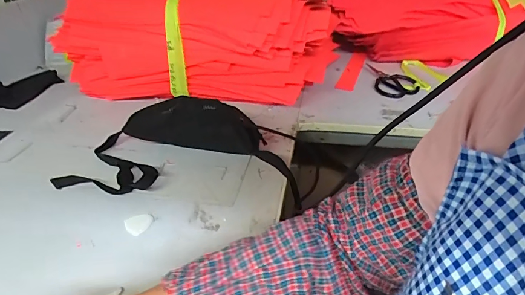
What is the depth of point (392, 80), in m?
0.860
